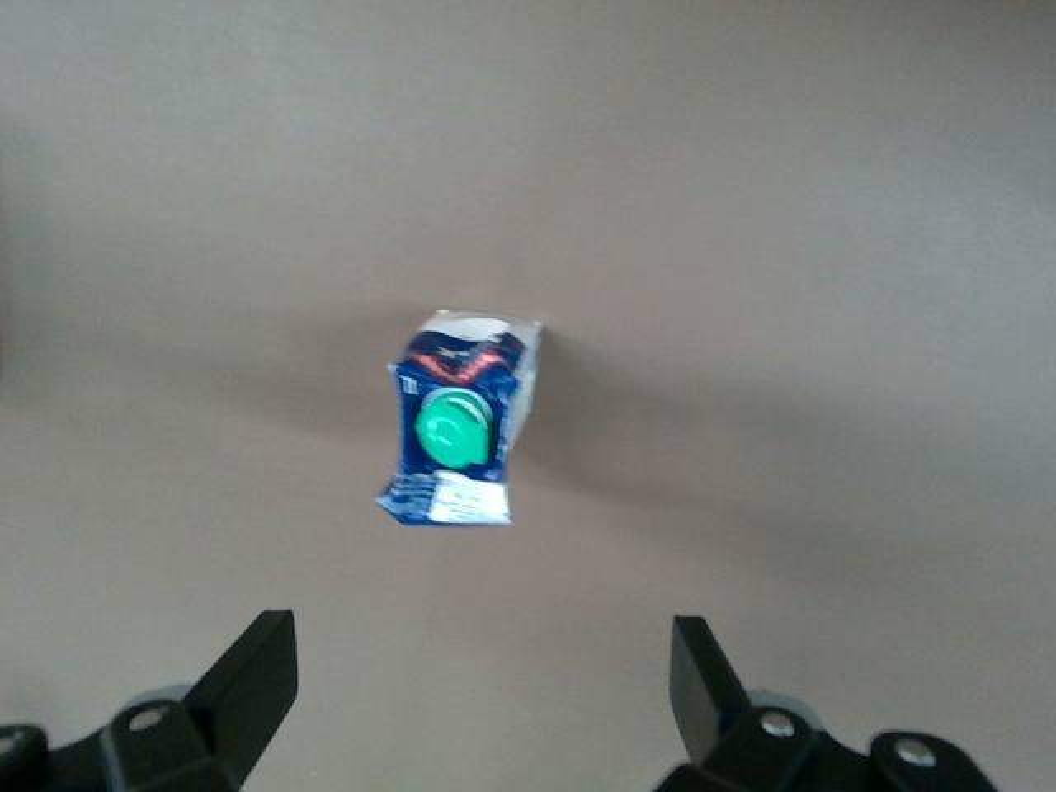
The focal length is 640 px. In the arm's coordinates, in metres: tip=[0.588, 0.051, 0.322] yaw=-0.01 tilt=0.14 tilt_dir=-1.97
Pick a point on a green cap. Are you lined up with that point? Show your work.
Green cap: pixel (452, 424)
Spot straight below the gripper: (535, 375)
Error right in the image ≈ -0.029 m
Error up in the image ≈ 0.019 m, after correcting for the viewing angle (in raw pixels, the point is below the landing spot)
Image right, in the arm's axes = (cos(yaw), sin(yaw)) = (cos(-0.01), sin(-0.01)) = (1.000, -0.010)
Image up, in the arm's axes = (-sin(yaw), cos(yaw)) = (0.010, 1.000)
Move = error right × image right + error up × image up = -0.029 × (1.000, -0.010) + 0.019 × (0.010, 1.000) = (-0.029, 0.019) m
Target = tip + move = (0.588, 0.051) + (-0.029, 0.019) = (0.559, 0.070) m
Distance to move = √((-0.029)² + 0.019²) = 0.035 m
Lined up (within 0.02 m)? 0.035 ≥ 0.02, so no
